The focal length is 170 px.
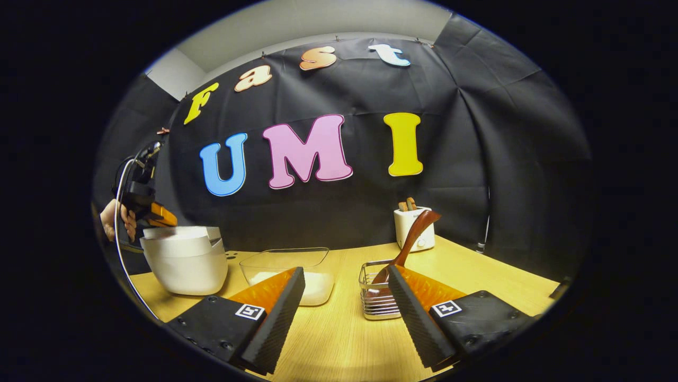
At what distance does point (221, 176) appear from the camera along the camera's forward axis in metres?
0.667

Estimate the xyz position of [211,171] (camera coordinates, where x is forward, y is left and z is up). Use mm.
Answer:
(656, 653, 144)

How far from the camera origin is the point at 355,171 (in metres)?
0.681

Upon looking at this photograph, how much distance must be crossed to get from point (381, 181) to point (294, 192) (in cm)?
37.4

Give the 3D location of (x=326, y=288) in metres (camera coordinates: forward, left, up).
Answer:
(0.320, 0.033, -0.230)

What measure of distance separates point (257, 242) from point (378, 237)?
0.600 meters

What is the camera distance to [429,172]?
66.5 cm

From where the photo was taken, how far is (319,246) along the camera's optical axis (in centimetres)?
77.3

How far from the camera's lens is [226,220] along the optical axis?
2.348 ft

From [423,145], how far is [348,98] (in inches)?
15.77

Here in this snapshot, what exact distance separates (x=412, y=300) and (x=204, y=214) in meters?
1.018

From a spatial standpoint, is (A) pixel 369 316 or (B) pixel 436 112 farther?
(B) pixel 436 112

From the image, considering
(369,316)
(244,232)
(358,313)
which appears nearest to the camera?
(369,316)

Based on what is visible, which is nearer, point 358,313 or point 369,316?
point 369,316

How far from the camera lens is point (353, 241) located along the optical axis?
766mm

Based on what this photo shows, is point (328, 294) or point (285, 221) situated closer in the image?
point (328, 294)

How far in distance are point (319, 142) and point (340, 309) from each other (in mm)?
644

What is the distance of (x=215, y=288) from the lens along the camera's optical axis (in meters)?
0.284

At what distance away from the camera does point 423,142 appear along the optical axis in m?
0.638

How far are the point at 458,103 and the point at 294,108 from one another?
31.59 inches

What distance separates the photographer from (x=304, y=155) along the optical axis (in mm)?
668

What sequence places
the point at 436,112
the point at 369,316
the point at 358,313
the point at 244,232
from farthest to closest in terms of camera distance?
the point at 244,232, the point at 436,112, the point at 358,313, the point at 369,316

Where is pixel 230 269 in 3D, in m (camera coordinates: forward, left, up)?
(0.523, 0.457, -0.344)
